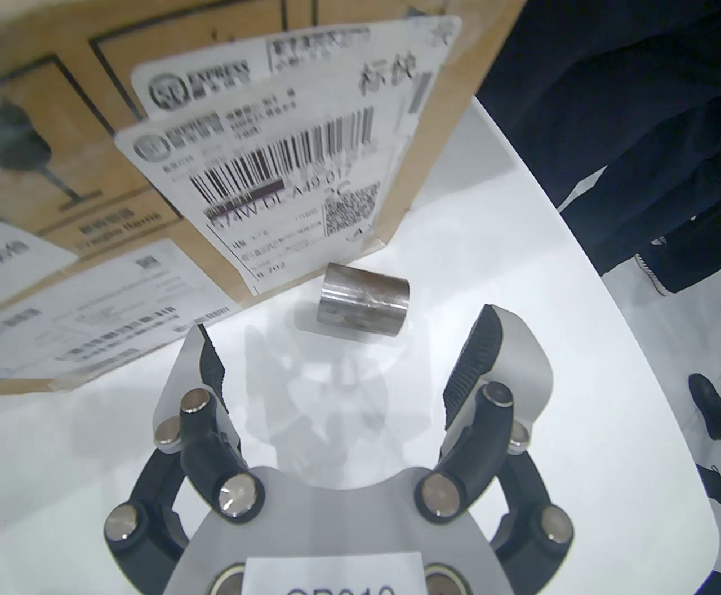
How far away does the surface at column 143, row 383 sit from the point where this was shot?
Somewhere near 0.158 m.
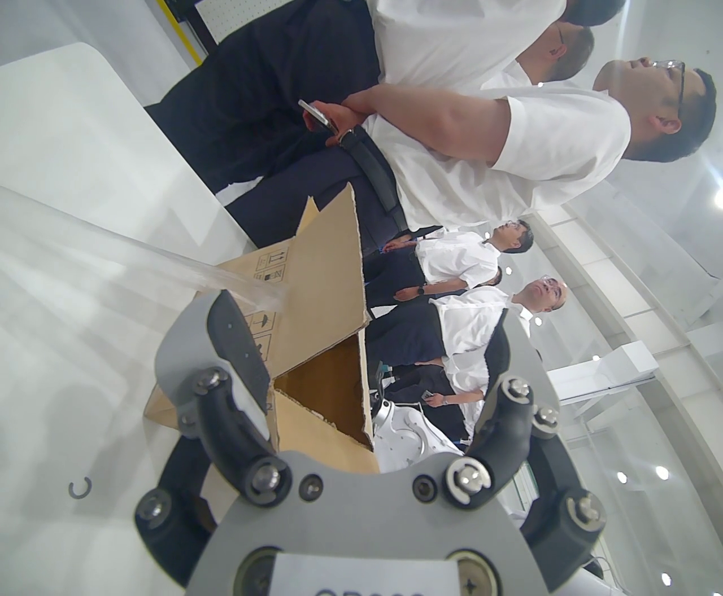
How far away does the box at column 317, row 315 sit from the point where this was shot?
Somewhere near 0.256 m.
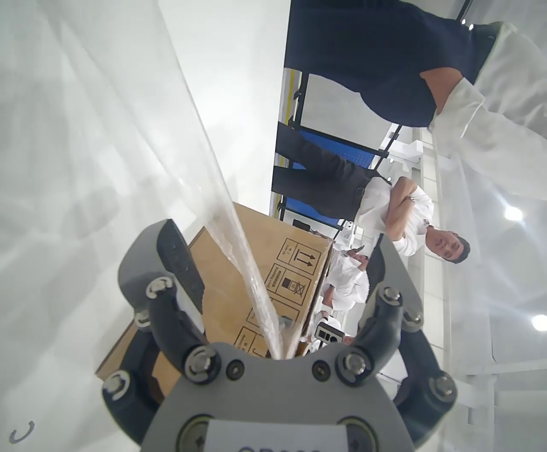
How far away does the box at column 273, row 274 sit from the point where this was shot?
Somewhere near 0.241 m.
